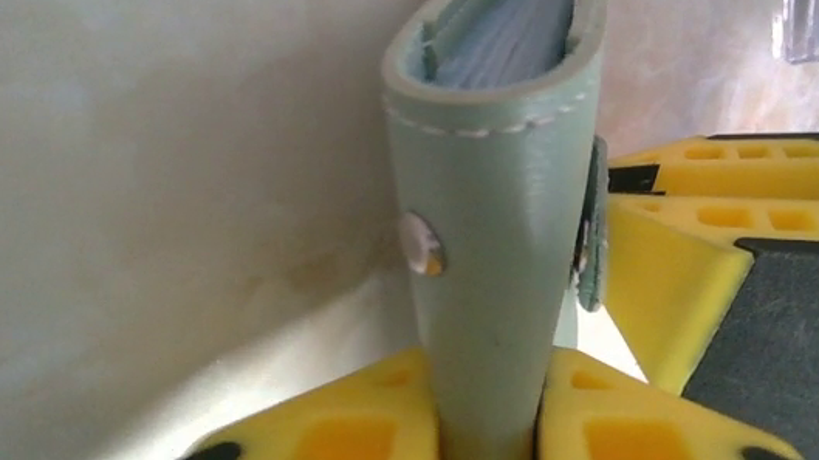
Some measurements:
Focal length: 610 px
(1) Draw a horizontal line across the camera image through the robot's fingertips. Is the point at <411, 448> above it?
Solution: no
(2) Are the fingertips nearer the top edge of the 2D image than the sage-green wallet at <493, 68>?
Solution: no
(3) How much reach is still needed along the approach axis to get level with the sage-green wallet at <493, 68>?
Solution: 8 millimetres
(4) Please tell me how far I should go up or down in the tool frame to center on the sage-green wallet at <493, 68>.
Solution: 47 millimetres up
